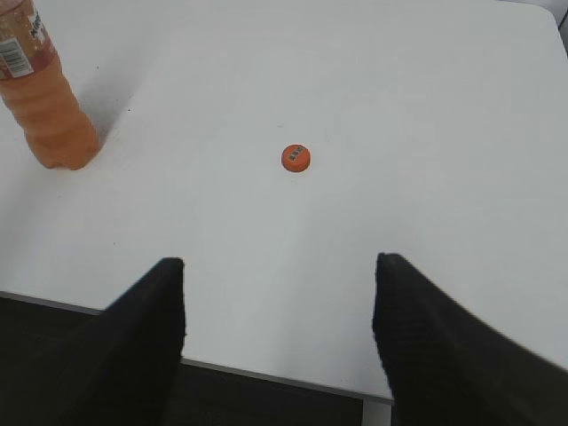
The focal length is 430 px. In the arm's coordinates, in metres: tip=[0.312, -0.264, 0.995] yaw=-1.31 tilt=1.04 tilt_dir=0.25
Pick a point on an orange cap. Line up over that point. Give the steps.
Orange cap: at (296, 157)
Going straight down, the gripper lands at: (273, 417)
Error right in the image ≈ 0.025 m
Error up in the image ≈ 0.224 m
Image right, in the arm's axes = (cos(yaw), sin(yaw)) = (cos(-1.31), sin(-1.31)) = (0.258, -0.966)
Image up, in the arm's axes = (-sin(yaw), cos(yaw)) = (0.966, 0.258)
Move = error right × image right + error up × image up = 0.025 × (0.258, -0.966) + 0.224 × (0.966, 0.258) = (0.223, 0.034) m
Goal = tip + move = (0.312, -0.264) + (0.223, 0.034) = (0.535, -0.230) m
Length of the move = √(0.223² + 0.034²) = 0.226 m
Lined up to begin with (within 0.02 m)? 0.226 ≥ 0.02, so no
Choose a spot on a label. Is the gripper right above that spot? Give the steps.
Label: at (27, 46)
Going straight down, the gripper lands at: (273, 417)
Error right in the image ≈ -0.184 m
Error up in the image ≈ 0.237 m
Image right, in the arm's axes = (cos(yaw), sin(yaw)) = (cos(-1.31), sin(-1.31)) = (0.258, -0.966)
Image up, in the arm's axes = (-sin(yaw), cos(yaw)) = (0.966, 0.258)
Move = error right × image right + error up × image up = -0.184 × (0.258, -0.966) + 0.237 × (0.966, 0.258) = (0.181, 0.239) m
Goal = tip + move = (0.312, -0.264) + (0.181, 0.239) = (0.493, -0.025) m
Length of the move = √(0.181² + 0.239²) = 0.300 m
Lined up (within 0.02 m)? 0.300 ≥ 0.02, so no
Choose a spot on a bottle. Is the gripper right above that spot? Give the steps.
Bottle: at (62, 138)
Going straight down, the gripper lands at: (273, 417)
Error right in the image ≈ -0.190 m
Error up in the image ≈ 0.228 m
Image right, in the arm's axes = (cos(yaw), sin(yaw)) = (cos(-1.31), sin(-1.31)) = (0.258, -0.966)
Image up, in the arm's axes = (-sin(yaw), cos(yaw)) = (0.966, 0.258)
Move = error right × image right + error up × image up = -0.190 × (0.258, -0.966) + 0.228 × (0.966, 0.258) = (0.171, 0.242) m
Goal = tip + move = (0.312, -0.264) + (0.171, 0.242) = (0.483, -0.022) m
Length of the move = √(0.171² + 0.242²) = 0.296 m
Lined up (within 0.02 m)? 0.296 ≥ 0.02, so no
